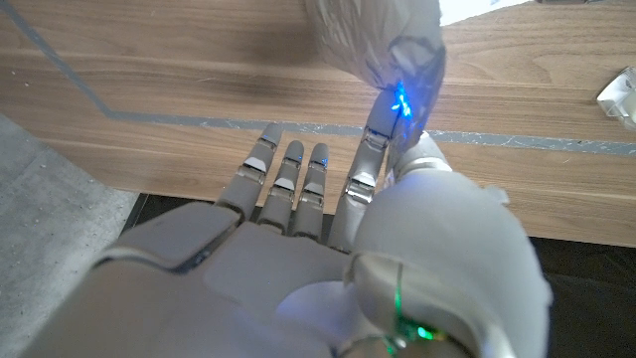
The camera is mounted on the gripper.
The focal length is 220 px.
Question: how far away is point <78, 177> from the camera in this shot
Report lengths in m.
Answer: Around 0.513 m.

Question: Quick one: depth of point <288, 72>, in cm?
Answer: Around 25.5 cm.

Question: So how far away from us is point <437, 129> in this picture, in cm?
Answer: Approximately 29.4 cm.

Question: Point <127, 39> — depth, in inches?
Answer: It's about 9.8 in away.

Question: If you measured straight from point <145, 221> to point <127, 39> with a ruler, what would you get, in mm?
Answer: They're about 477 mm apart.

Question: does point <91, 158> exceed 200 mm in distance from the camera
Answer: yep

